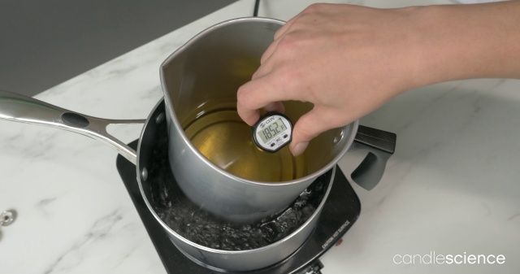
Query: need width of the digital thermometer
Result: 3.0 cm
Query: Depth reading at the digital thermometer?
Result: 44.4 cm
